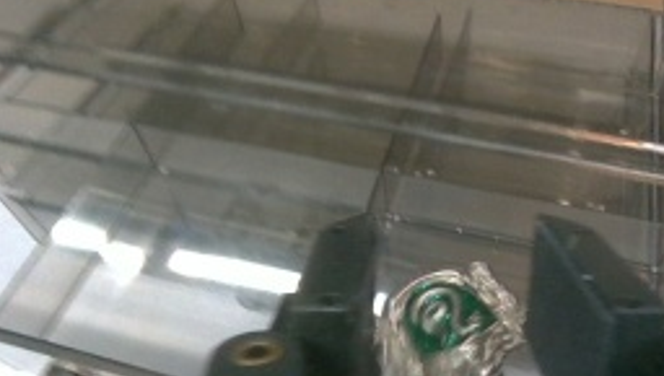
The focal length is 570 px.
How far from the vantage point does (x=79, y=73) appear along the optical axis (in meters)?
0.161

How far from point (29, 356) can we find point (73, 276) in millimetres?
129

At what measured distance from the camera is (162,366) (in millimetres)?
211

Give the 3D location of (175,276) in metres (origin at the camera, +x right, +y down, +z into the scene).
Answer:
(-0.063, 0.036, 0.237)

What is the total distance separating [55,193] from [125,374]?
0.133 m

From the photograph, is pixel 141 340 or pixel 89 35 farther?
pixel 89 35

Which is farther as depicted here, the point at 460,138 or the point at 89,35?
the point at 89,35

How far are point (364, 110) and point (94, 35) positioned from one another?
152mm

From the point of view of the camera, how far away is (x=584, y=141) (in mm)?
124

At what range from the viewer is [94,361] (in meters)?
0.112

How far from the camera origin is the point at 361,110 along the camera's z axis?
0.141 m

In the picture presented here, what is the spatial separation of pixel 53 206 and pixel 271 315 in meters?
0.092

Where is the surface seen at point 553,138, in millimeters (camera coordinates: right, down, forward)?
(51, -11, 126)

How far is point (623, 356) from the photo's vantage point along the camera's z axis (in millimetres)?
66

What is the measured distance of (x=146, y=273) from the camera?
0.788 ft

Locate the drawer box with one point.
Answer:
(304, 89)

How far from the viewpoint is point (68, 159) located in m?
0.204

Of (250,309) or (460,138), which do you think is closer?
(460,138)
